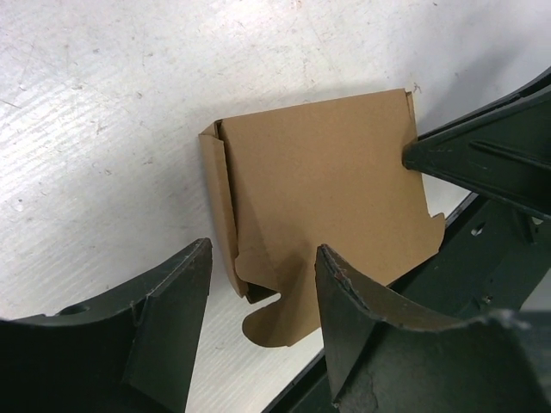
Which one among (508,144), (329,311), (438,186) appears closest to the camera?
(329,311)

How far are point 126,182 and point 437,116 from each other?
22.3 centimetres

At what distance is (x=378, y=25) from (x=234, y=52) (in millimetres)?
105

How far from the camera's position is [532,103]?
0.504ft

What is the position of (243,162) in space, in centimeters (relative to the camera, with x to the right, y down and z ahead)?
(-1.3, -2.1, 14.5)

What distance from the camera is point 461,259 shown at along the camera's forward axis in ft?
0.950

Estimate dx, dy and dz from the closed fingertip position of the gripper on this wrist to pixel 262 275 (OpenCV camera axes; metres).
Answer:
(0.000, 0.013, 0.007)

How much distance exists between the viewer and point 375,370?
0.062m

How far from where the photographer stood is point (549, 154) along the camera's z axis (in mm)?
156

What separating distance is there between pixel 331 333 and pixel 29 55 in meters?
0.160

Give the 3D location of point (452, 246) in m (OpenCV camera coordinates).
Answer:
(0.151, 0.031, 0.284)

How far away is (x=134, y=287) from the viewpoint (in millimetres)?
91

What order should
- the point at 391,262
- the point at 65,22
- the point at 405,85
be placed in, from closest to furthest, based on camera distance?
1. the point at 65,22
2. the point at 391,262
3. the point at 405,85

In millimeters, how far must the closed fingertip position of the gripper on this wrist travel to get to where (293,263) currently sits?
17

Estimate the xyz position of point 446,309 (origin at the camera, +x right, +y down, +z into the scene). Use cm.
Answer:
(14.6, 8.4, 28.4)

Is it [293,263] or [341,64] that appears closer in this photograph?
[293,263]

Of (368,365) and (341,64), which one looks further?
(341,64)

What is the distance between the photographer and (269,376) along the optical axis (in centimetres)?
21.3

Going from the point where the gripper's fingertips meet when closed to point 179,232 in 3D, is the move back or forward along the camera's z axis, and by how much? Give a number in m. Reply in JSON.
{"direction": "forward", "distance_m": 0.026}

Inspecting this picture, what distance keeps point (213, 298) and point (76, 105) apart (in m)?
0.117

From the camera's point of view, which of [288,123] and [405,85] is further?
[405,85]

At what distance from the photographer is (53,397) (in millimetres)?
51

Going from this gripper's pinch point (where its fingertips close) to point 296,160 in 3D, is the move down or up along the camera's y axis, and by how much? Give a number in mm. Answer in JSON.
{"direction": "up", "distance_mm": 40}

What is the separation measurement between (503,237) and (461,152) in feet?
0.619

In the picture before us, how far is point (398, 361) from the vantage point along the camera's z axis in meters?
0.053

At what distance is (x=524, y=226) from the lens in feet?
1.061

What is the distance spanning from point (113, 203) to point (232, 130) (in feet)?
0.220
